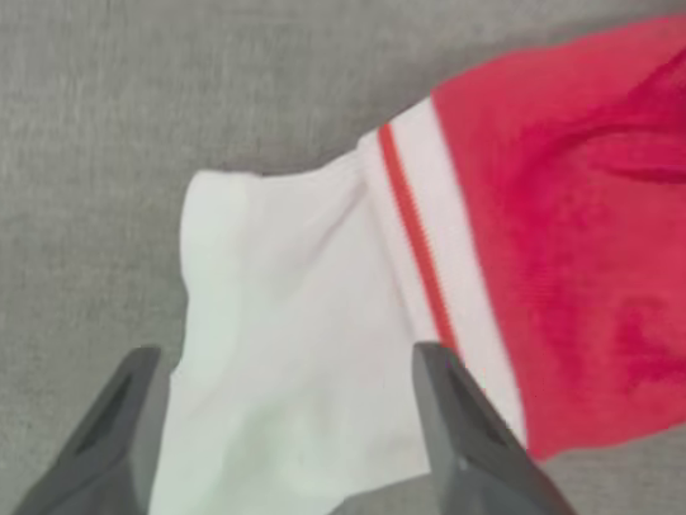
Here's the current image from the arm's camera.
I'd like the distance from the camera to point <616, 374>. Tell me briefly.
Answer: Measured from the camera, point <616, 374> is 133 mm away.
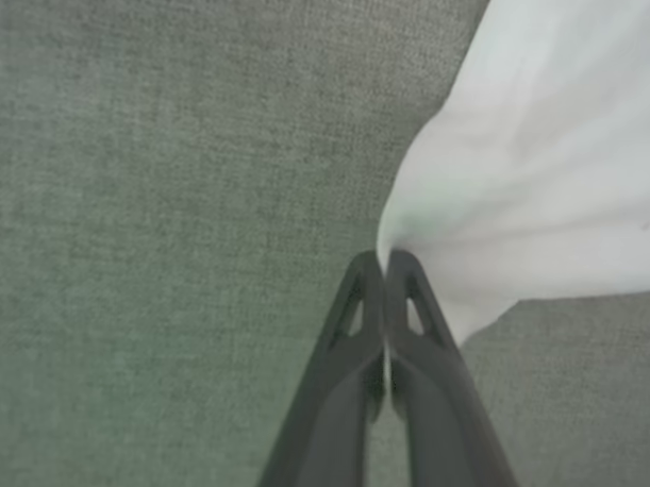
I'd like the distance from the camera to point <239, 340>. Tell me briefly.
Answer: Measured from the camera, point <239, 340> is 120 mm away.
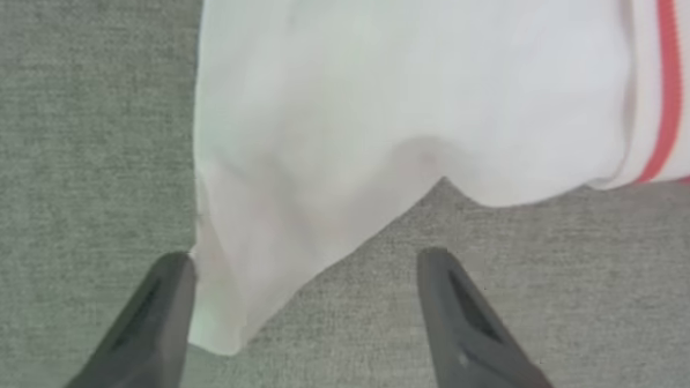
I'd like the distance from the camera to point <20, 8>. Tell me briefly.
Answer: Measured from the camera, point <20, 8> is 103 mm away.
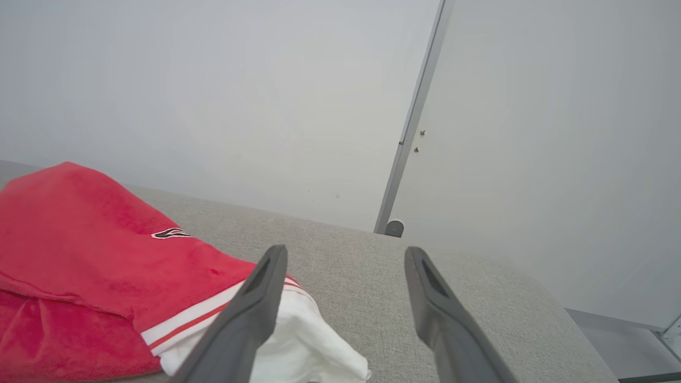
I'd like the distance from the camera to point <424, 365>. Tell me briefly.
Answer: Measured from the camera, point <424, 365> is 255 mm away.
